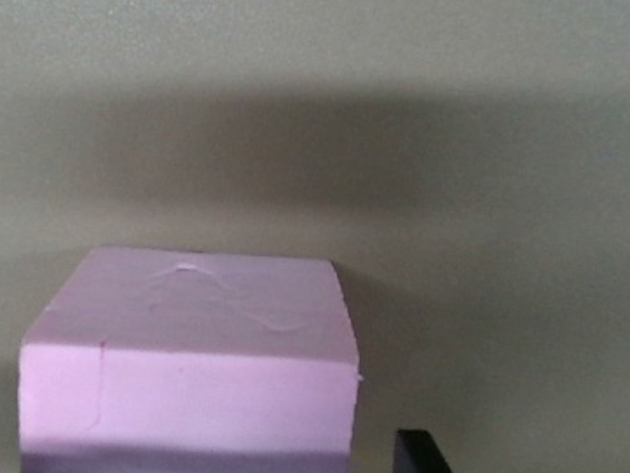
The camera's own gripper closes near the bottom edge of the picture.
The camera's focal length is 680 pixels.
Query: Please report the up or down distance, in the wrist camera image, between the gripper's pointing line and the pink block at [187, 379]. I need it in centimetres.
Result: 3.4 centimeters up
